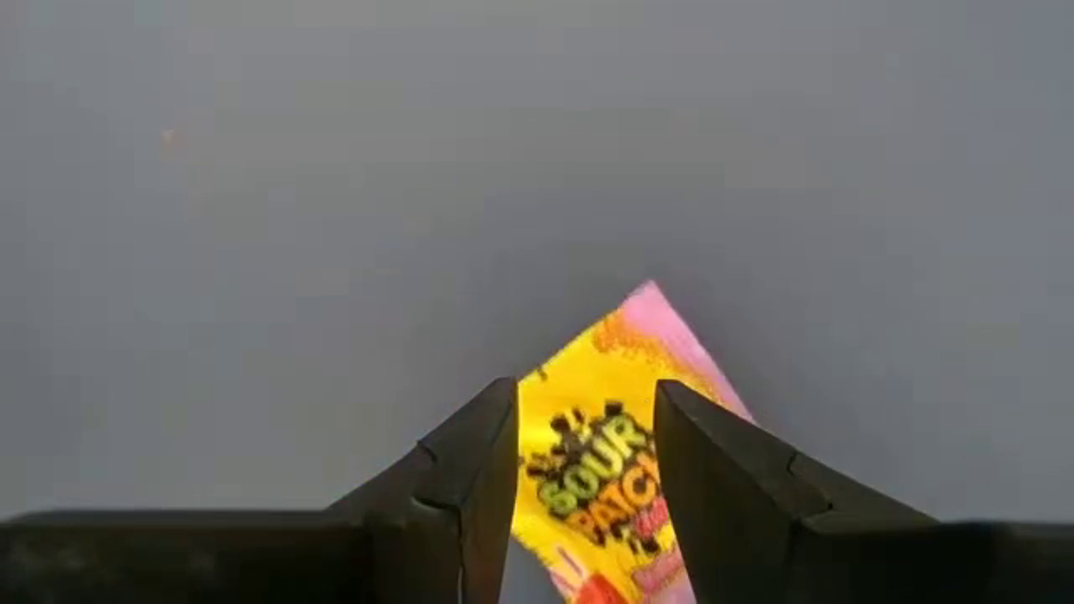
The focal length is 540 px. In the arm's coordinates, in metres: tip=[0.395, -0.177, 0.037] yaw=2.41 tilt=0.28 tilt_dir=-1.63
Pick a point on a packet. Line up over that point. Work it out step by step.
Packet: at (586, 453)
Where the gripper would land: (603, 365)
Offset right in the picture ~ -0.004 m
Offset up in the picture ~ -0.024 m
Picture right, in the arm's axes = (cos(yaw), sin(yaw)) = (cos(2.41), sin(2.41)) = (-0.744, 0.668)
Picture up, in the arm's axes = (-sin(yaw), cos(yaw)) = (-0.668, -0.744)
Move = offset right * picture right + offset up * picture up = -0.004 * (-0.744, 0.668) + (-0.024) * (-0.668, -0.744) = (0.019, 0.015) m
Target = tip + move = (0.395, -0.177) + (0.019, 0.015) = (0.414, -0.162) m
Length of the move = sqrt(0.019**2 + 0.015**2) = 0.024 m
Lined up already (within 0.02 m)? 0.024 >= 0.02, so no
